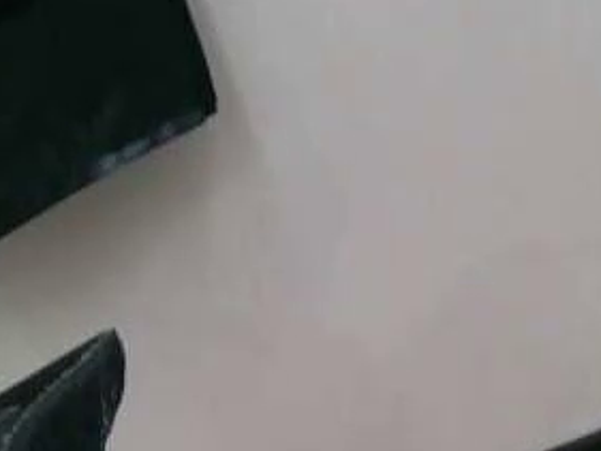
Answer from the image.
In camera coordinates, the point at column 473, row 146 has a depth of 21.7 in.
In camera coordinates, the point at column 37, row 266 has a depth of 23.6 in.
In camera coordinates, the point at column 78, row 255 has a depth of 23.4 in.
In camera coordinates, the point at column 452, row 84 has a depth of 21.0 in.
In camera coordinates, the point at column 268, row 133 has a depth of 21.8 in.
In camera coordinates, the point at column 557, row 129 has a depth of 21.4 in.
